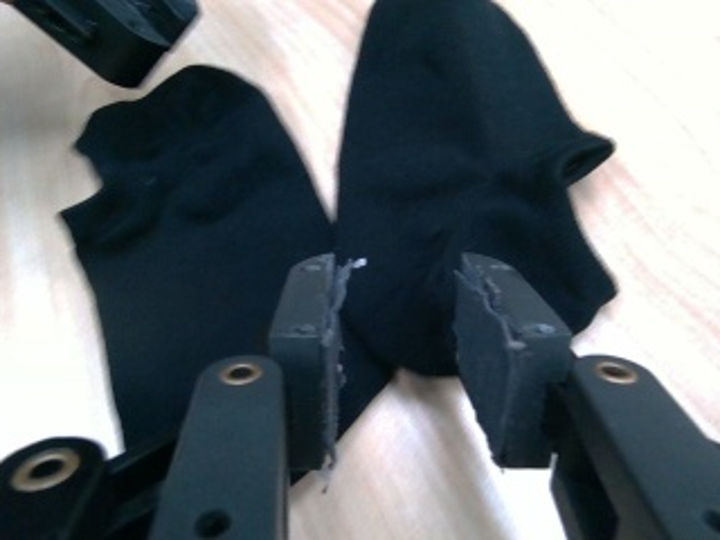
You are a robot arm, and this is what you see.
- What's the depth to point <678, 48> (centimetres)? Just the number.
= 18.4
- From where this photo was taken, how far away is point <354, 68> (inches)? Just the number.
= 7.8
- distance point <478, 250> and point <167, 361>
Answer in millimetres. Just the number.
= 94
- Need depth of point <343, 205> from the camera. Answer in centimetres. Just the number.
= 16.5
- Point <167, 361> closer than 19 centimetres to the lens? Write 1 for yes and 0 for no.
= 1
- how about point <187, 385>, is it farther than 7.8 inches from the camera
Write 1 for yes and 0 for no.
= 0
